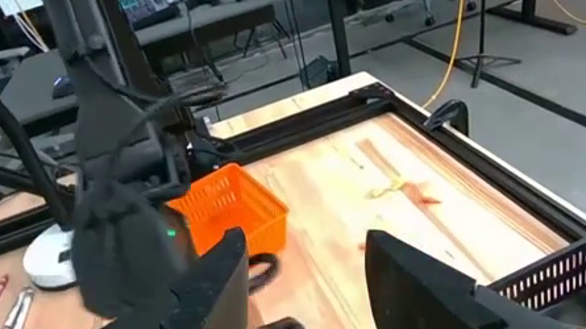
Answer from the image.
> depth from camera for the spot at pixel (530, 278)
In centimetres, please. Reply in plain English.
In camera coordinates, the spot at pixel (530, 278) has a depth of 37.3 cm.
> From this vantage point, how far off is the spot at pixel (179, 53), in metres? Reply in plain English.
The spot at pixel (179, 53) is at a depth of 1.008 m.
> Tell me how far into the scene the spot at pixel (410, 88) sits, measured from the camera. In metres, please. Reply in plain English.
Relative to the camera, the spot at pixel (410, 88) sits at a depth of 2.633 m.
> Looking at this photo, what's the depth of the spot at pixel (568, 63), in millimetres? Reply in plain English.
The z-distance from the camera to the spot at pixel (568, 63) is 2505 mm.
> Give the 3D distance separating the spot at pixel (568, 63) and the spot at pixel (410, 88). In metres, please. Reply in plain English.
The straight-line distance between the spot at pixel (568, 63) and the spot at pixel (410, 88) is 0.879 m.
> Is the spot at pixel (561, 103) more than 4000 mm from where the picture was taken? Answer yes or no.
no
